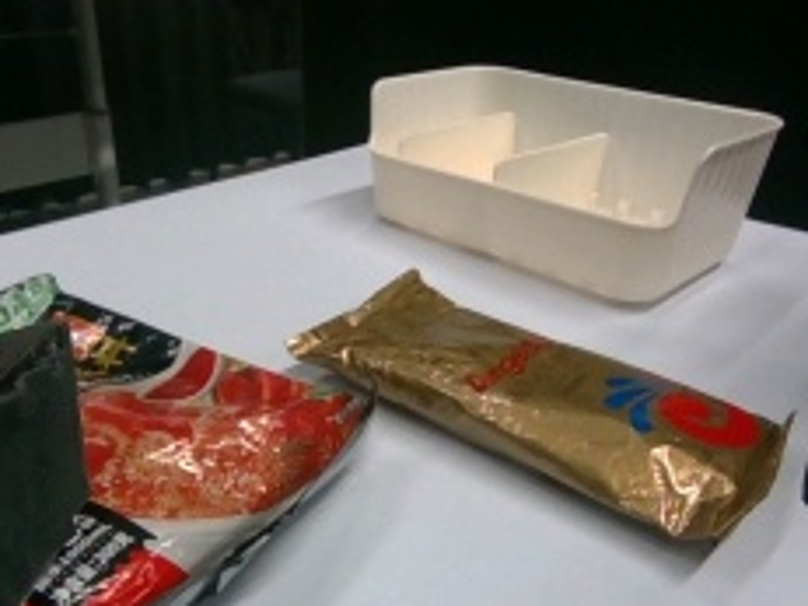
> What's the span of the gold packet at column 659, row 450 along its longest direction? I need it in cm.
19.3 cm
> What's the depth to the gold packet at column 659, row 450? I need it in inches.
10.7 in
